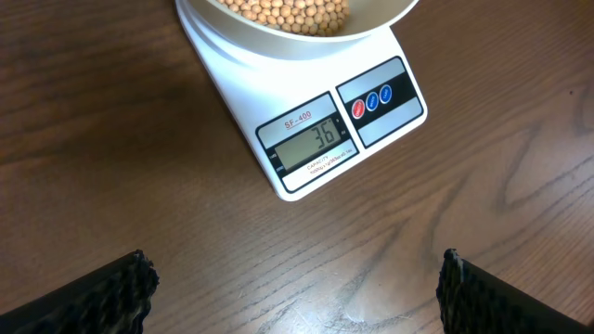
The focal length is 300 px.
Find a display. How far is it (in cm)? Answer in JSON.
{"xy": [320, 137], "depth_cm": 23.1}
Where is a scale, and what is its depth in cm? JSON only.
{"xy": [322, 109], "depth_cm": 23.2}
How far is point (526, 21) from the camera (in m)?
0.323
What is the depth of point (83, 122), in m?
0.208
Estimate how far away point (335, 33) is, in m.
0.215
